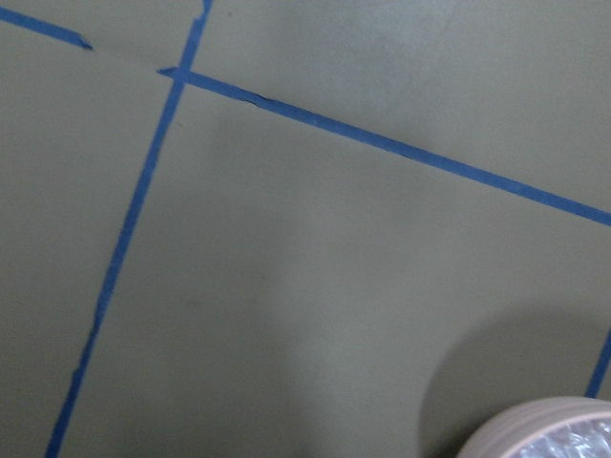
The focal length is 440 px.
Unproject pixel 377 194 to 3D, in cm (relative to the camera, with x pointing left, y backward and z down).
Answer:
(-5.7, -35.5, -2.7)

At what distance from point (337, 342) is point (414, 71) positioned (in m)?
0.23

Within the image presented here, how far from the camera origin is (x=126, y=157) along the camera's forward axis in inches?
13.81

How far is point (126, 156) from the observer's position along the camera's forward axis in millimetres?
351

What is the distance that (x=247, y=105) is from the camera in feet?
1.15

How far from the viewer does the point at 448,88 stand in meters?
0.35

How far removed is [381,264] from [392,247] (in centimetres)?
1.7

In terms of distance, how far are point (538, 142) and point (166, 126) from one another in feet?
0.98

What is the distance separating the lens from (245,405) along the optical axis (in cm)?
36.1

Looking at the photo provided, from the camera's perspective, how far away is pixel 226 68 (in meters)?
0.35

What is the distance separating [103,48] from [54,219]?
0.14 meters

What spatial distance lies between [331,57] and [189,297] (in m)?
0.22

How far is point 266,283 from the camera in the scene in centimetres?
35.7

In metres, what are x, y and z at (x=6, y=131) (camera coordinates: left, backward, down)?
(0.238, -0.348, -0.076)

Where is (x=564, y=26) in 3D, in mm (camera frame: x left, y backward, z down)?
(-206, -352, -161)

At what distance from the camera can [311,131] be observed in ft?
1.16

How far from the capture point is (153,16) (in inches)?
13.64

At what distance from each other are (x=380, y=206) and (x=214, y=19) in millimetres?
198
